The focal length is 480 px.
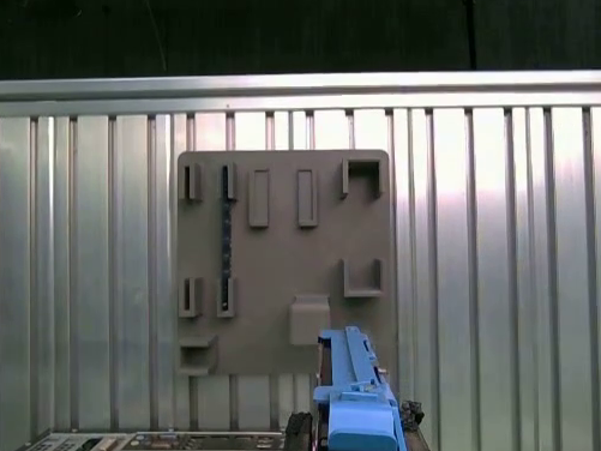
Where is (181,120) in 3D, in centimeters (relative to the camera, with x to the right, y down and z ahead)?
(-11.7, -10.4, 47.9)

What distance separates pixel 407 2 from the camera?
4.304ft

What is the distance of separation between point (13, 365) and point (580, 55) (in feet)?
4.848

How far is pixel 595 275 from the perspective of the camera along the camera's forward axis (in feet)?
1.485

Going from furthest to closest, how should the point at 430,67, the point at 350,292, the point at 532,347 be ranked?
1. the point at 430,67
2. the point at 532,347
3. the point at 350,292

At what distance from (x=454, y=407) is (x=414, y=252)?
15.7cm

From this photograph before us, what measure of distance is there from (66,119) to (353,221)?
0.996 ft

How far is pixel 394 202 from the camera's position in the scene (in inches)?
18.35

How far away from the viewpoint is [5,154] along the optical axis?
48.6 cm

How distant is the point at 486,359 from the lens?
45.5 cm

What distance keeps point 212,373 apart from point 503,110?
0.385 m

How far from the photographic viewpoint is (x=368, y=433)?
116 millimetres

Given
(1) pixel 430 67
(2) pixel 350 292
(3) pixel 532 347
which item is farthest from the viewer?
(1) pixel 430 67

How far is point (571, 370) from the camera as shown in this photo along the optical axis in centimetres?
45.0

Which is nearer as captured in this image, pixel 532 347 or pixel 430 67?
pixel 532 347

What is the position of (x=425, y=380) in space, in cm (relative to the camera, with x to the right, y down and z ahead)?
(12.2, 15.2, 45.6)

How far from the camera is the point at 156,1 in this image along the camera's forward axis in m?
1.344

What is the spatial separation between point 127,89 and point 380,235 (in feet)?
0.951

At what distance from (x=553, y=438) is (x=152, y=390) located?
39.7cm

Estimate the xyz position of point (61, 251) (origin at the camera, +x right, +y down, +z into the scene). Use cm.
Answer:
(-23.6, 2.6, 47.8)

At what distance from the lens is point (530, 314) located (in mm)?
454
